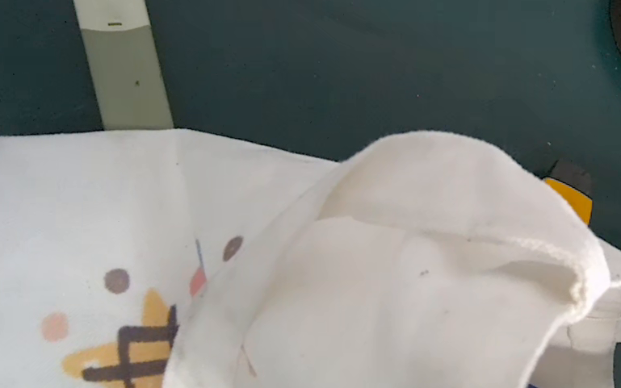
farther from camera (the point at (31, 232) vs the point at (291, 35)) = The point at (291, 35).
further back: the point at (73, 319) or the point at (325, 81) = The point at (325, 81).
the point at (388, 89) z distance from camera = 0.320 m.
